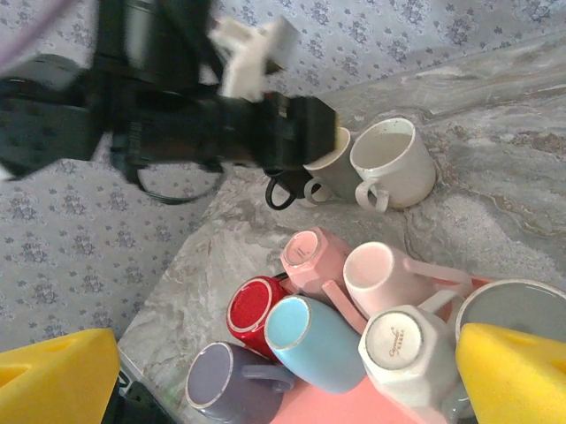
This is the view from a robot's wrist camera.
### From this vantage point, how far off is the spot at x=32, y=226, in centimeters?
66.0 cm

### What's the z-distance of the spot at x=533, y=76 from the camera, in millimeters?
480 mm

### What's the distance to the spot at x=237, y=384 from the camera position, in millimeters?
369 mm

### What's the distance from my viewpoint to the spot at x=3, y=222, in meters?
0.630 m

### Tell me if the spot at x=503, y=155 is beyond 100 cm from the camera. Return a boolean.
false

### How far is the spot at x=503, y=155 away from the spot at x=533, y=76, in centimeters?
14.7 cm

